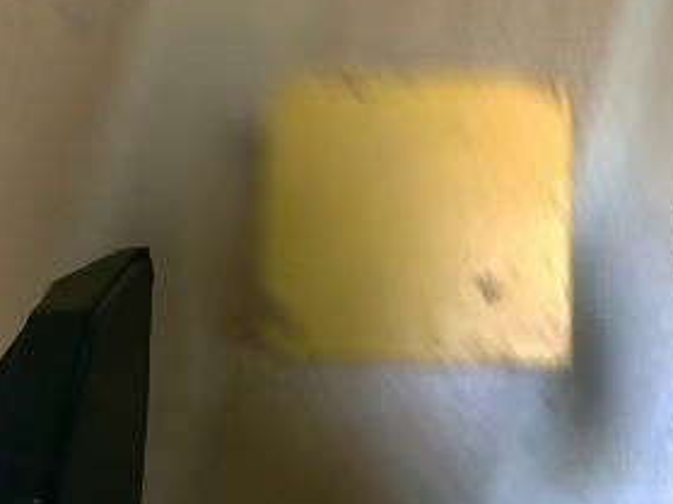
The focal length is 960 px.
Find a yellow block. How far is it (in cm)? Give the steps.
Position in the image: (418, 189)
Endpoints: (263, 216), (570, 220)
Size in pixels = √((570 - 263)² + (220 - 216)²) = 307 px
Actual size ≈ 3.8 cm
Distance from the camera = focal length × actual size / size in pixels = 960 × 3.8 / 307 = 11.9 cm
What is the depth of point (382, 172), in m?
0.12
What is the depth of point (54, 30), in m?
0.16
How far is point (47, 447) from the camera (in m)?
0.08
